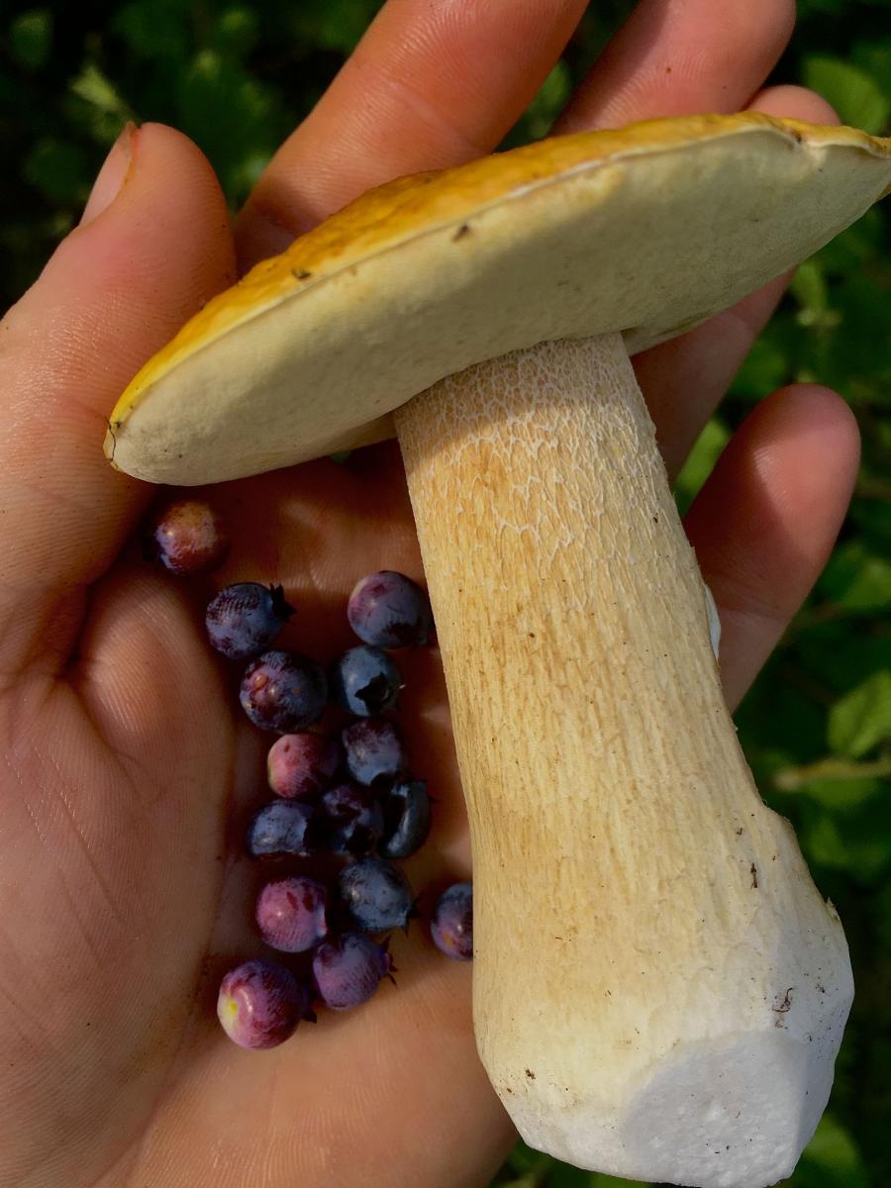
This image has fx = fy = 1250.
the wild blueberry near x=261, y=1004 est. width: 1.2 centimeters
